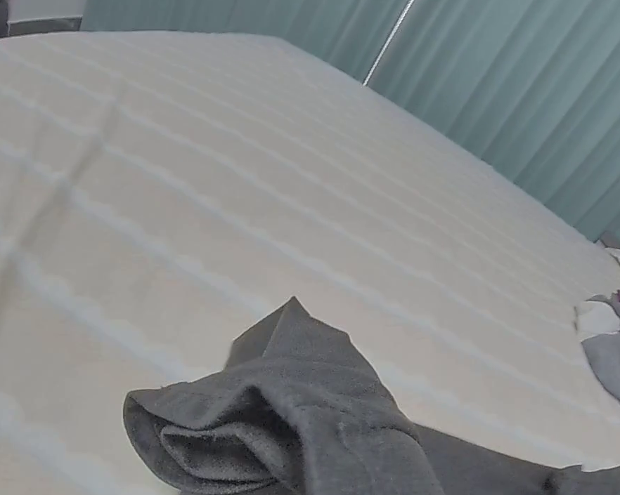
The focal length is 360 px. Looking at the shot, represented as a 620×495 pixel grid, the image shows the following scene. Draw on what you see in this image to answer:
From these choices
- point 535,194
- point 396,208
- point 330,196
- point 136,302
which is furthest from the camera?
point 535,194

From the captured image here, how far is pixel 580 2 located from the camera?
104.6 centimetres

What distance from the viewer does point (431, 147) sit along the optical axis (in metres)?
0.933

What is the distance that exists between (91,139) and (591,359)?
667 mm

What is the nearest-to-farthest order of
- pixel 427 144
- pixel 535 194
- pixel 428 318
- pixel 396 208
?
pixel 428 318, pixel 396 208, pixel 427 144, pixel 535 194

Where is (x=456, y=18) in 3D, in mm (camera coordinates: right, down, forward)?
(537, -939, 1271)

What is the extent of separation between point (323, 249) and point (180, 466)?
0.827 feet

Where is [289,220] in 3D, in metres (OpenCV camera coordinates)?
(-0.021, -0.028, 0.372)

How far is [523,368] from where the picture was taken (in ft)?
1.091

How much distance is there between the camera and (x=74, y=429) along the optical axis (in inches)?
6.18

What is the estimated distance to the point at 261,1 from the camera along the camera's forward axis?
1510mm

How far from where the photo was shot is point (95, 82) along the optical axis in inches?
17.48

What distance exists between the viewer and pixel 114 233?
268 millimetres

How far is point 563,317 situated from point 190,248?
1.761ft

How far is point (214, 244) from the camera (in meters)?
0.301

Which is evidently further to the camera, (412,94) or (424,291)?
(412,94)

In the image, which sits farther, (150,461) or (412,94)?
(412,94)

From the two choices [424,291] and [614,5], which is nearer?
[424,291]

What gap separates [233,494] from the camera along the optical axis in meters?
0.128

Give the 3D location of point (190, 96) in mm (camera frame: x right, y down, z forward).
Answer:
(-175, -217, 516)

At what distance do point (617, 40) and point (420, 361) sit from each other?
164.7 cm

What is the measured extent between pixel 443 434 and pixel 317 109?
0.649m

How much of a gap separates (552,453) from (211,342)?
0.309 m
